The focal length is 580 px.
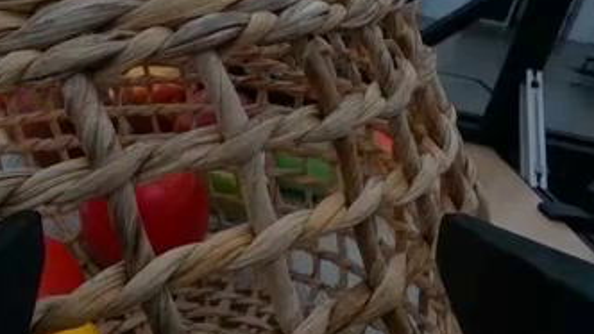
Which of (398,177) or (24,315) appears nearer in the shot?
(24,315)

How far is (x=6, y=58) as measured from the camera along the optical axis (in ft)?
0.332

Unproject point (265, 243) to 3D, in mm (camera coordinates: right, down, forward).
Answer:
(-6, 14, 107)

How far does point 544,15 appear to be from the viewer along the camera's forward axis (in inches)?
30.38

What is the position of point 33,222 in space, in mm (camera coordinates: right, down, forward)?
(-46, 10, 95)

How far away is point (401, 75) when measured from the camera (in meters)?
0.152

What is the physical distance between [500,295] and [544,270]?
1.0 cm

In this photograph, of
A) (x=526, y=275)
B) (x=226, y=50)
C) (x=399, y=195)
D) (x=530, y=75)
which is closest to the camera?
(x=526, y=275)

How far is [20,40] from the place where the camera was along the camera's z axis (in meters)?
0.102

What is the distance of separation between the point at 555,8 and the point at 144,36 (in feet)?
2.509

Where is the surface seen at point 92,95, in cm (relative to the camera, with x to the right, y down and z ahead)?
(-3.9, -1.4, 10.5)

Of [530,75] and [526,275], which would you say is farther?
[530,75]

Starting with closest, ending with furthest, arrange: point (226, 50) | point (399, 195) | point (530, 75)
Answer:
point (226, 50), point (399, 195), point (530, 75)

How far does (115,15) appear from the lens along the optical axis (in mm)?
108

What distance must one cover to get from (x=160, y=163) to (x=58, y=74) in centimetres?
2.6

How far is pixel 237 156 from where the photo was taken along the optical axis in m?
0.111

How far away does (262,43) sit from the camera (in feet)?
0.388

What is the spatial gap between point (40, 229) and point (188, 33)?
46 mm

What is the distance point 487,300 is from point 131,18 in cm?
8.0

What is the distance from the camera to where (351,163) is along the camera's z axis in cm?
13.1

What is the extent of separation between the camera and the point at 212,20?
0.367 feet
